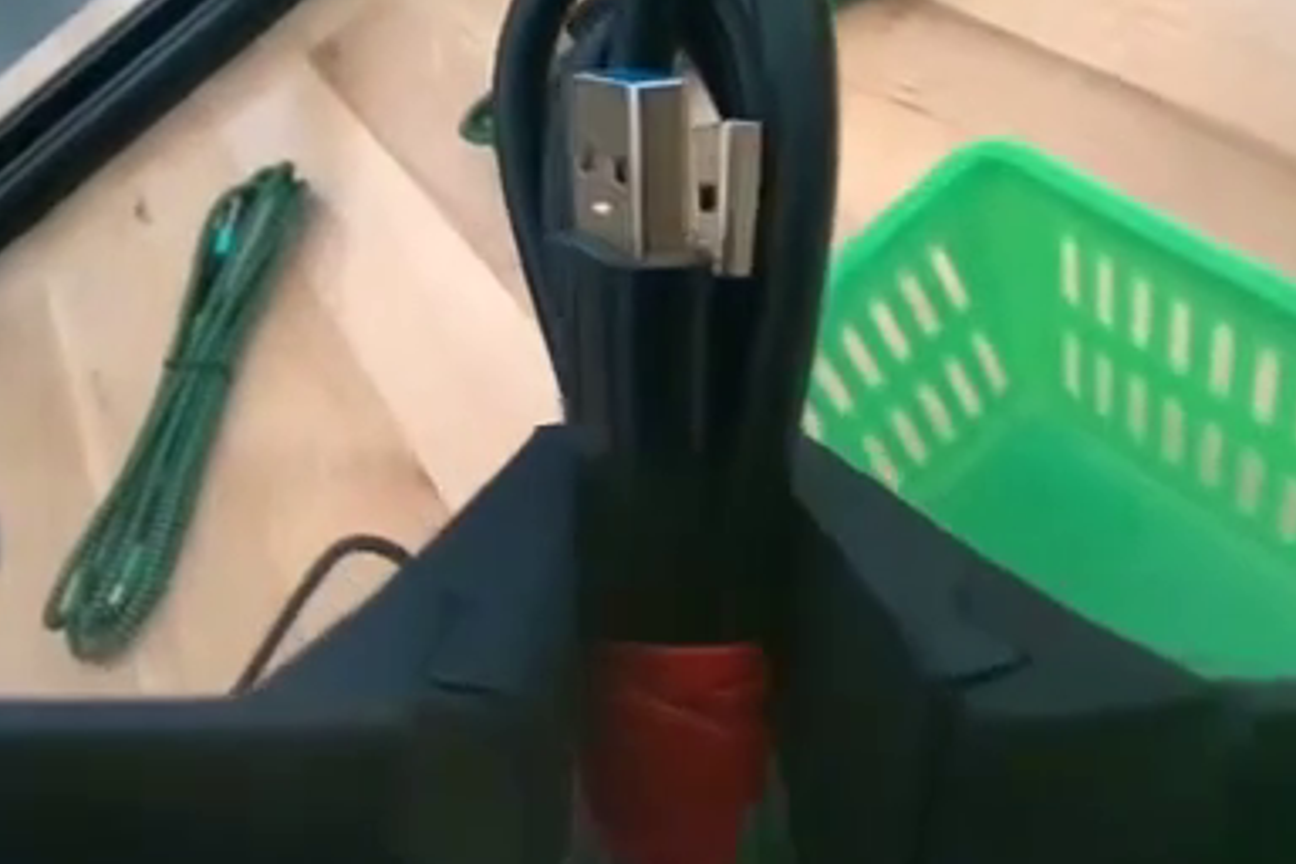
Q1. Width across the metal USB plug, please. [millimeters] A rough figure will do.
A1. 14

Q2. Identify whichever of the metal USB plug and the green basket lies farther from the camera.
A2. green basket

Q3. distance the green basket at <1284, 494> and the metal USB plug at <666, 173>
[millimeters] A rough figure will do.
A3. 138

